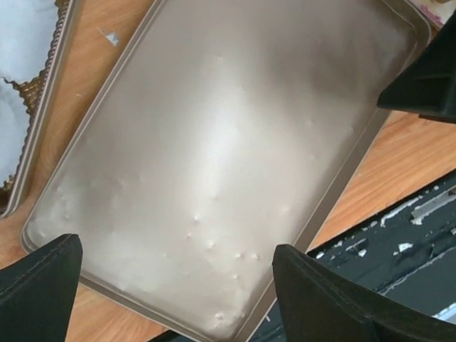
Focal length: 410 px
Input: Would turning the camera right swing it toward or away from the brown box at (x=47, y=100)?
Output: Away from.
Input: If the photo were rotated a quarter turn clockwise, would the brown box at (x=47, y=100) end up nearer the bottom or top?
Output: Top.
